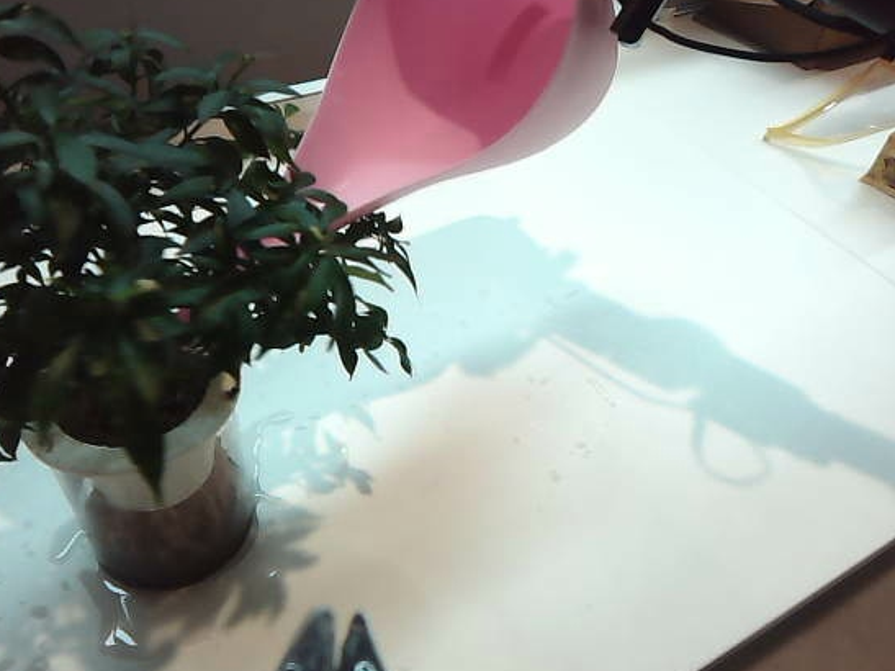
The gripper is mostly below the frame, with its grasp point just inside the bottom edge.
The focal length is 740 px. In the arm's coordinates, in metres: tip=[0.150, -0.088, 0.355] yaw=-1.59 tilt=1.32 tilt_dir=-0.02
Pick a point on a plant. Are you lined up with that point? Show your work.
Plant: at (87, 261)
Going straight down, the gripper lands: below the image
Gap right in the image ~ -0.095 m
Gap up in the image ~ 0.144 m
Image right, in the arm's axes = (cos(yaw), sin(yaw)) = (cos(-1.59), sin(-1.59)) = (-0.019, -1.000)
Image up, in the arm's axes = (-sin(yaw), cos(yaw)) = (1.000, -0.019)
Move = gap right * image right + gap up * image up = -0.095 * (-0.019, -1.000) + 0.144 * (1.000, -0.019) = (0.146, 0.092) m
New position = tip + move = (0.150, -0.088) + (0.146, 0.092) = (0.296, 0.004) m
Distance to move = sqrt(0.146**2 + 0.092**2) = 0.173 m
Lined up (within 0.02 m)? 0.173 >= 0.02, so no
